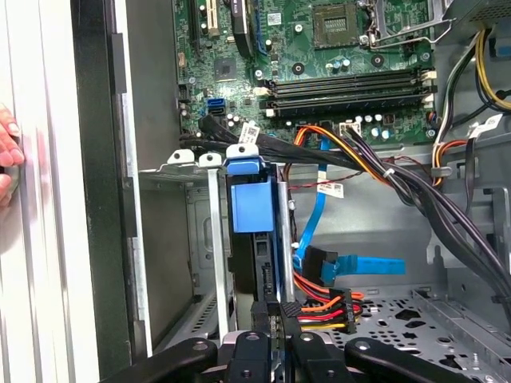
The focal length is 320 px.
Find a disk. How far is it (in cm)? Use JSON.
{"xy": [254, 232], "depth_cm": 17.5}
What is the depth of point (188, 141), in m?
0.278
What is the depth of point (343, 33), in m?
0.301
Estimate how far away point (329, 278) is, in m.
0.201
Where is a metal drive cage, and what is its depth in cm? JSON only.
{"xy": [215, 240], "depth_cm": 17.6}
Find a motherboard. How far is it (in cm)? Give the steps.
Location: (319, 48)
Endpoints: (179, 72), (433, 72)
Apparent size = 433 − 179 = 254 px
True size ≈ 23.7 cm
Depth = focal length × true size / apparent size = 320 × 23.7 / 254 = 29.9 cm
